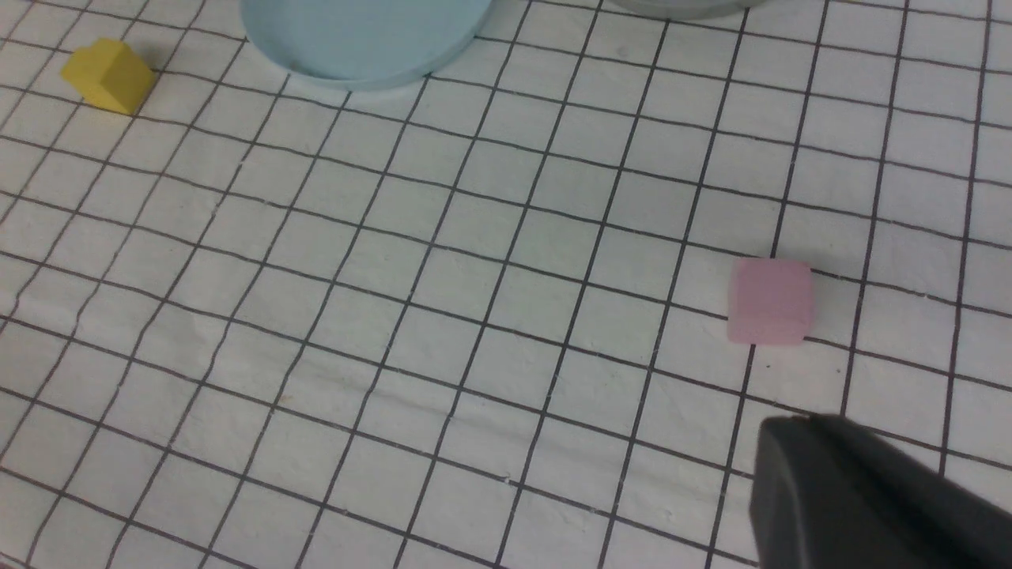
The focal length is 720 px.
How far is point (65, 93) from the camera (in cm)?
53.0
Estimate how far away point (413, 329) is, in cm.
41.3
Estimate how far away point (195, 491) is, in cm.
38.9
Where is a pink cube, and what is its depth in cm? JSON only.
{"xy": [770, 301], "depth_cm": 35.5}
